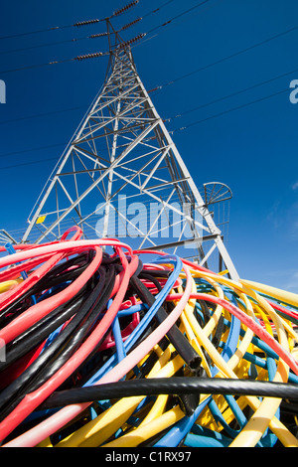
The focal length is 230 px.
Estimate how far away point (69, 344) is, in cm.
27.5
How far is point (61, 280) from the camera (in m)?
0.418
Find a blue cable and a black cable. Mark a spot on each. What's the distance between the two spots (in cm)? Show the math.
Blue cable: pixel (144, 320), depth ≈ 32.9 cm
Black cable: pixel (173, 331), depth ≈ 30.3 cm
Gap across the image ≈ 3.8 cm
Depth gap = 32.9 − 30.3 = 2.6 cm
Total distance = √(gap across the image² + depth gap²) = √(3.8² + 2.6²) = 4.6 cm
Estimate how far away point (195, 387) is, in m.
0.206
